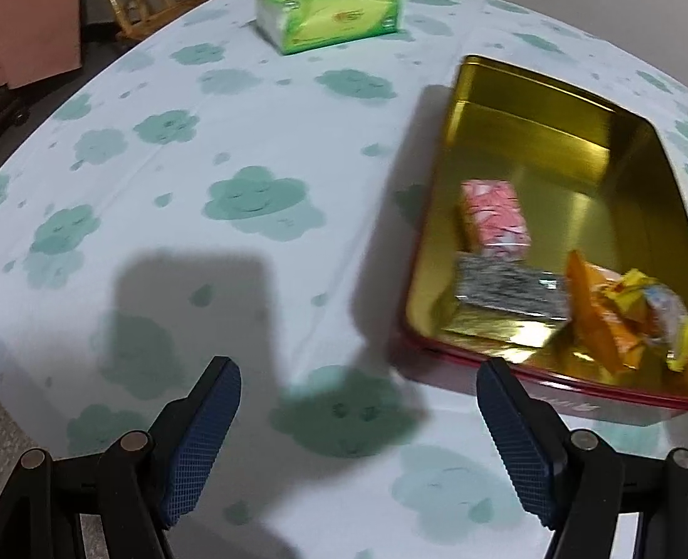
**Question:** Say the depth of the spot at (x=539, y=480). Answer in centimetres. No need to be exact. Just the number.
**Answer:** 7

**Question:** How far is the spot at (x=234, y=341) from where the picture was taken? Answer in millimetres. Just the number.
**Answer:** 192

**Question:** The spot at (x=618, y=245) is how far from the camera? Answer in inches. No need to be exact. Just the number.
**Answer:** 9

